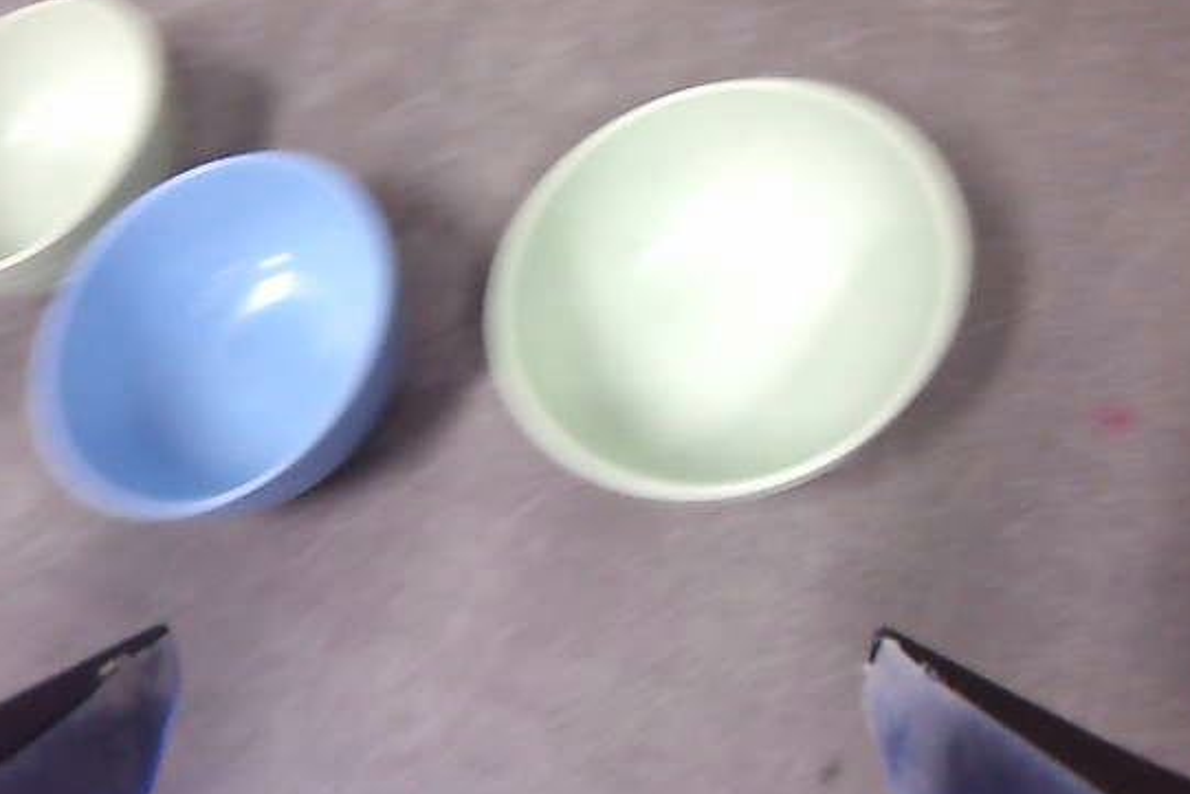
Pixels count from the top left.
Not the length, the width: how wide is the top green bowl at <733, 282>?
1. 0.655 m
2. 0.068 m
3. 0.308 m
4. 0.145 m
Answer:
4
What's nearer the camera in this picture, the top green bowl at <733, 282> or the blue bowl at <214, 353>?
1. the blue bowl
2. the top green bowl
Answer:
2
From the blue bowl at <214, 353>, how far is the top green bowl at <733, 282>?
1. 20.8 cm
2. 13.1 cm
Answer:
1
